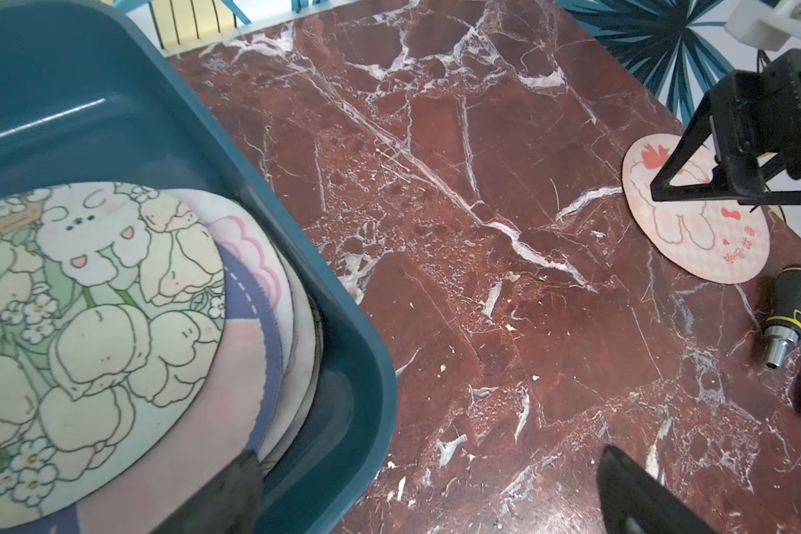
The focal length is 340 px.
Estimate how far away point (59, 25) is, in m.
0.23
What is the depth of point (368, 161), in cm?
31.1
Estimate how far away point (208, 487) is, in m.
0.08
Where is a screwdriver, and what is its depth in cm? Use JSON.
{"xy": [795, 283], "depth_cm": 33.0}
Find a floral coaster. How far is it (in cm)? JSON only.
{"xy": [84, 271], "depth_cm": 19.7}
